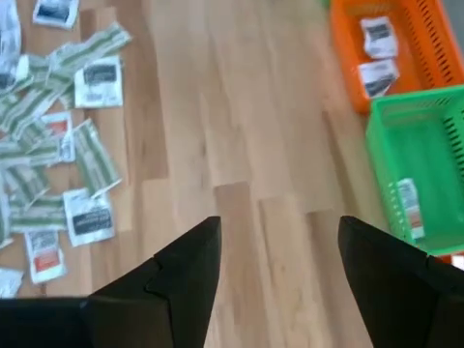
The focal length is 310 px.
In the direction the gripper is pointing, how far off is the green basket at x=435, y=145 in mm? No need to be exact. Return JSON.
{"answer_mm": 242}
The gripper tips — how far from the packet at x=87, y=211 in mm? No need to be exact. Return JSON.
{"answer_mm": 279}
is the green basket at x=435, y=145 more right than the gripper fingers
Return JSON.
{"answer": true}
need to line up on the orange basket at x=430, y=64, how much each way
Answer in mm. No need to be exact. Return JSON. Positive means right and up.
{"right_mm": 186, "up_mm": 48}
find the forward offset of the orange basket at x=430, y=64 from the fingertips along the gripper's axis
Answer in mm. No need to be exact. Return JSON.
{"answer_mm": 276}
